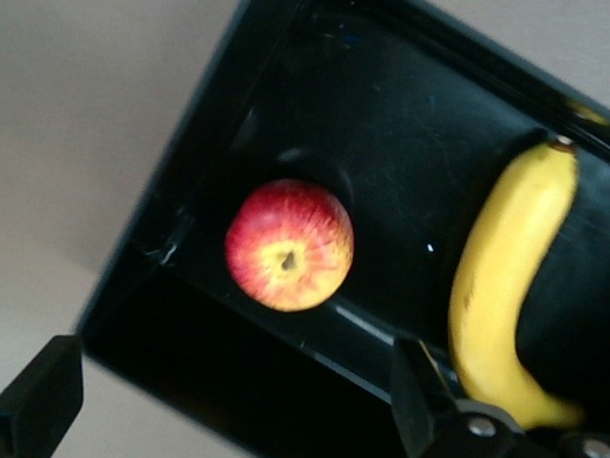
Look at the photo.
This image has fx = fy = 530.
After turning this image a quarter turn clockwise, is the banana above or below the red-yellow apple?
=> below
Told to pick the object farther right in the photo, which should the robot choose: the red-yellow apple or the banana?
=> the banana
